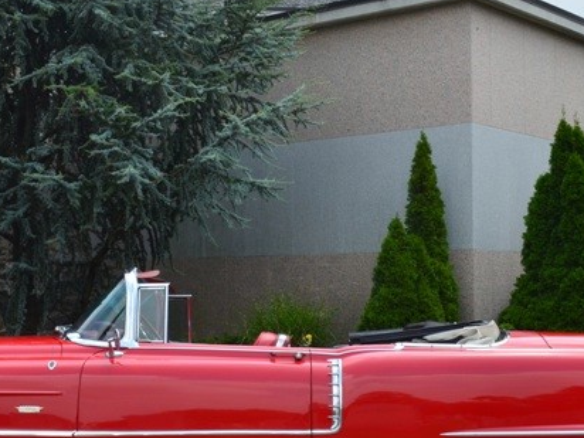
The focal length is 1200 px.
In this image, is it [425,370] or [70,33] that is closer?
[425,370]

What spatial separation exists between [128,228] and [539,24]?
5643mm

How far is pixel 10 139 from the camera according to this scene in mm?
12248

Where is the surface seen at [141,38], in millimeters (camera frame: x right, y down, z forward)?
(-1498, -1786, 11842)

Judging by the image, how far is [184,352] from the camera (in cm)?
652

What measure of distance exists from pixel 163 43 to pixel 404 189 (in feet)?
11.1

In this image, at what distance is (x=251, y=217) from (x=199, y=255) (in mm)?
1057

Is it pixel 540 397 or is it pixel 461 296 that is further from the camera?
pixel 461 296

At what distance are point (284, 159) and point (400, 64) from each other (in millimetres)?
1962

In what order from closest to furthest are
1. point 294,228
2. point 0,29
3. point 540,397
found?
1. point 540,397
2. point 0,29
3. point 294,228

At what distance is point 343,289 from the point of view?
46.2 feet

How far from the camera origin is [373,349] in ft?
21.6

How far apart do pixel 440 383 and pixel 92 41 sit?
264 inches

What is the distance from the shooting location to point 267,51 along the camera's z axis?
12.6 meters

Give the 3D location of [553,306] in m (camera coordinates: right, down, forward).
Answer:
(2.67, 0.90, 12.26)

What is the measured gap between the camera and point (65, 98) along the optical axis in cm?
1145

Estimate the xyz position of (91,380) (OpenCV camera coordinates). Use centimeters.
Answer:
(-106, 86, 634)

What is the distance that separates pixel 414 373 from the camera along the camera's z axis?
6380 mm

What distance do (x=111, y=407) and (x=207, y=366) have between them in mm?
547

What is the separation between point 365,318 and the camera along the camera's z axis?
12463mm

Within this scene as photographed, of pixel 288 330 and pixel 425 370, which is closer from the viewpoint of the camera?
pixel 425 370

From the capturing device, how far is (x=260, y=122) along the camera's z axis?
1229 cm

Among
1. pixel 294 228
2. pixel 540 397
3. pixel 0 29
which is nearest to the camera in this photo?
pixel 540 397
